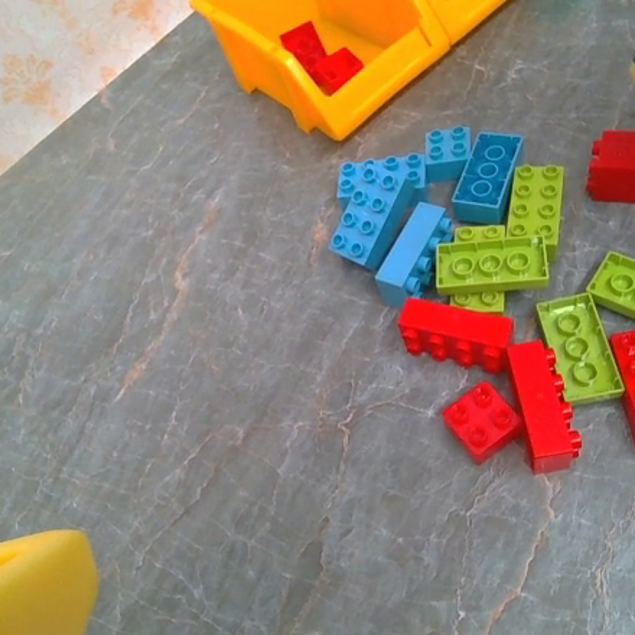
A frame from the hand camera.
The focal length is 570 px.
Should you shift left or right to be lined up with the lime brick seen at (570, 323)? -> Right
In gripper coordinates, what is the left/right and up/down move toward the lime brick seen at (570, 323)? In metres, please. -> 0.114 metres right; 0.060 metres down
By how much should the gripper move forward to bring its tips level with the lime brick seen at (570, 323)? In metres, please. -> Approximately 0.236 metres
